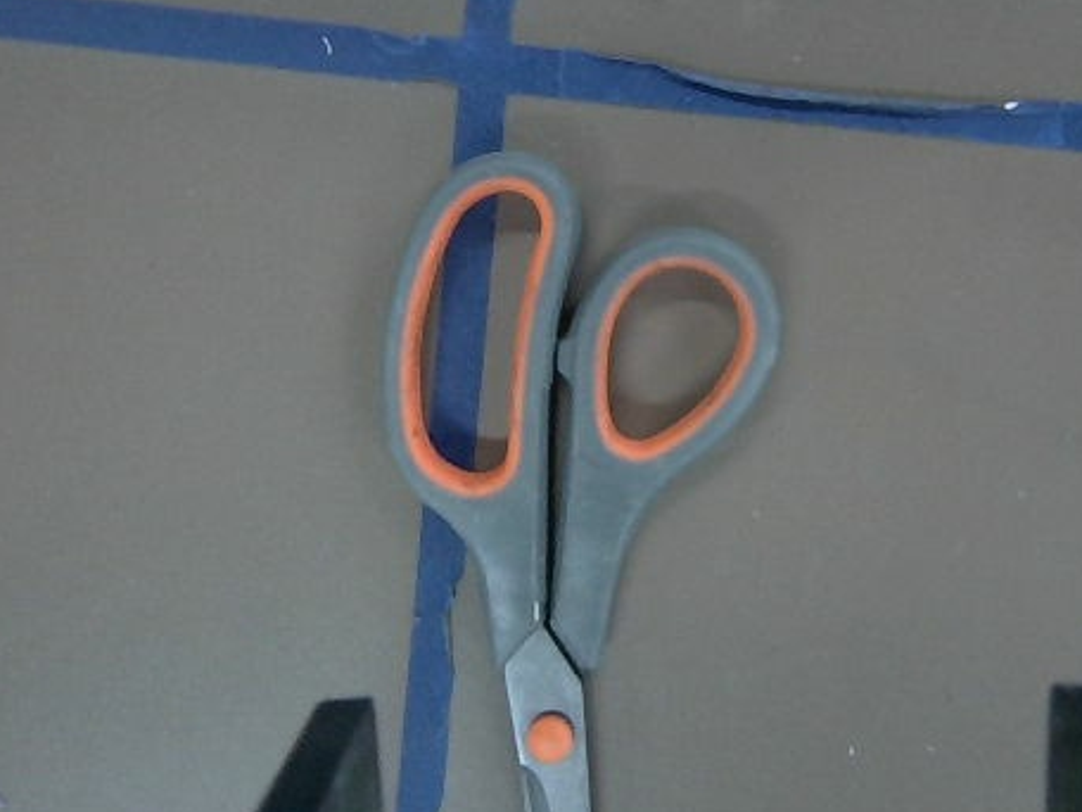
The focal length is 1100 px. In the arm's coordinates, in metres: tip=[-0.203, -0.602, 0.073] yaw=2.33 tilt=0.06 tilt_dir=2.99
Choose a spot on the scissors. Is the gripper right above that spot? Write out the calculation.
Scissors: at (504, 533)
Spot straight below the gripper: (666, 568)
Error right in the image ≈ -0.034 m
Error up in the image ≈ 0.011 m
Image right, in the arm's axes = (cos(yaw), sin(yaw)) = (cos(2.33), sin(2.33)) = (-0.688, 0.725)
Image up, in the arm's axes = (-sin(yaw), cos(yaw)) = (-0.725, -0.688)
Move = error right × image right + error up × image up = -0.034 × (-0.688, 0.725) + 0.011 × (-0.725, -0.688) = (0.015, -0.032) m
New position = tip + move = (-0.203, -0.602) + (0.015, -0.032) = (-0.188, -0.634) m
Length of the move = √(0.015² + (-0.032)²) = 0.035 m
Lined up (within 0.02 m)? 0.035 ≥ 0.02, so no
